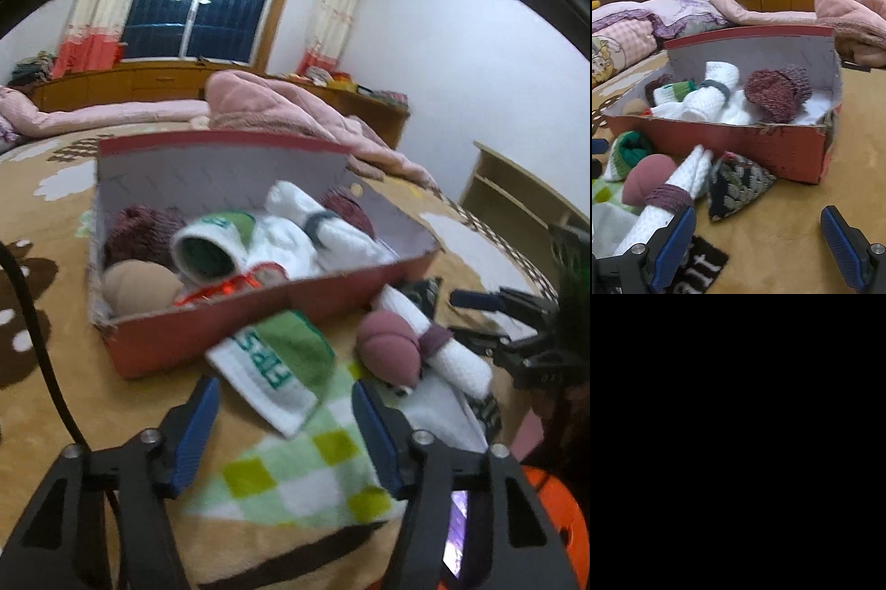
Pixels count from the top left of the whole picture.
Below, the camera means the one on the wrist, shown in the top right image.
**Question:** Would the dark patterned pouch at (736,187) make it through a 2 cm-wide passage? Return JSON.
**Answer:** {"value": false}

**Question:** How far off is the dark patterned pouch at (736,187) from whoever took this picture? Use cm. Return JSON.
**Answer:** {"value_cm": 12.6}

